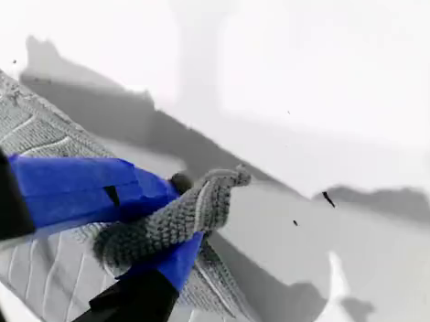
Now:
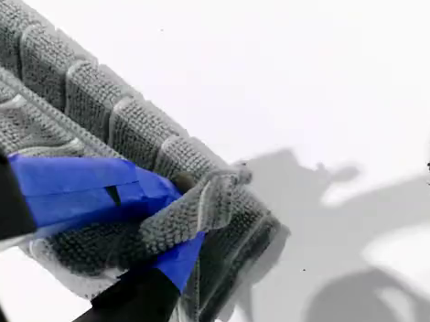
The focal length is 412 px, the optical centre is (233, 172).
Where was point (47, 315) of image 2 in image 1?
out of view
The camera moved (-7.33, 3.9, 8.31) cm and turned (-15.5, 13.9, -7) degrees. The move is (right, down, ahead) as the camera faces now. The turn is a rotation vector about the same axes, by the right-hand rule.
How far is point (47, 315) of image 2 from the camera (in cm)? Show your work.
Match in image 1: out of view, so can't triangulate
Depth ≈ 26.5 cm
